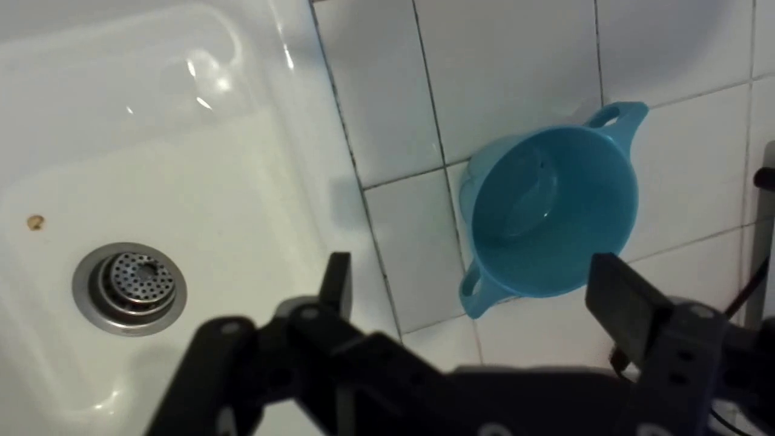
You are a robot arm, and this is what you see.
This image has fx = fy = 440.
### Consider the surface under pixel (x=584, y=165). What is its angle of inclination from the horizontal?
Roughly 79°.

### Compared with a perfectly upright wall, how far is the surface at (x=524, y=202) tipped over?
Roughly 85°.

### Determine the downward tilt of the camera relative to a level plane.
Roughly 69°.

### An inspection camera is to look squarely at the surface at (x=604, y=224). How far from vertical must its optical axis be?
Roughly 76°.

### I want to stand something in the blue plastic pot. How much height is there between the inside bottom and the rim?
Roughly 6.2 cm.

